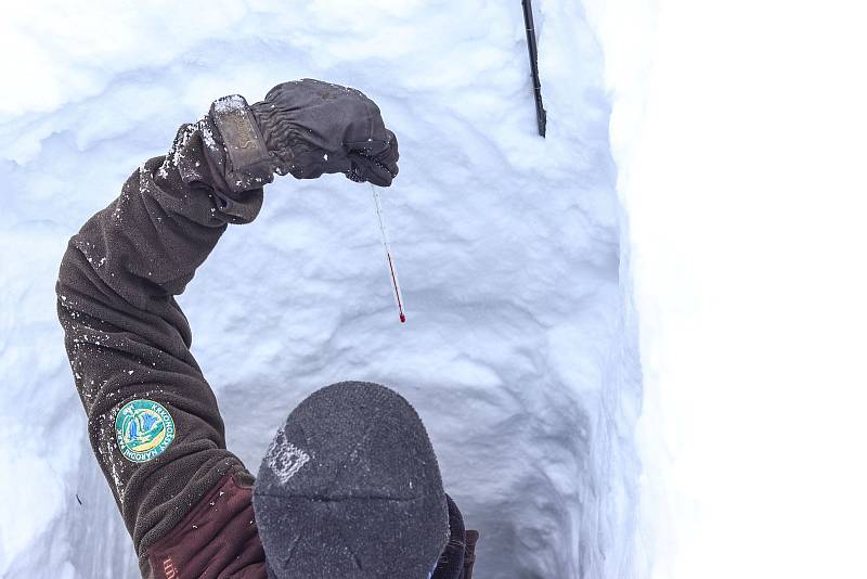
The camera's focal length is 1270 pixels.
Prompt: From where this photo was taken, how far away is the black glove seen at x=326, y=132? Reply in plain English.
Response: It's roughly 1.42 m from the lens.

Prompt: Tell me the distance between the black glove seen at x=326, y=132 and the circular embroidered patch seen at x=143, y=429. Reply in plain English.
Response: They're about 0.38 m apart.

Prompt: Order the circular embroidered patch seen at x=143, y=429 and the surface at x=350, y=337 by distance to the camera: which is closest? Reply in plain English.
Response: Looks like the circular embroidered patch seen at x=143, y=429.

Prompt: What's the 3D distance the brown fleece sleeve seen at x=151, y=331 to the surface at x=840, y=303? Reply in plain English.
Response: Around 0.75 m, point to point.

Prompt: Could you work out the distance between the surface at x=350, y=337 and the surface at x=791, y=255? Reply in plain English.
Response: Close to 0.99 m.

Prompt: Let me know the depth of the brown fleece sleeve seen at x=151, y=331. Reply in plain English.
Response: 1.45 m or so.

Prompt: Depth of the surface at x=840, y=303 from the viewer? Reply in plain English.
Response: 1.21 m.

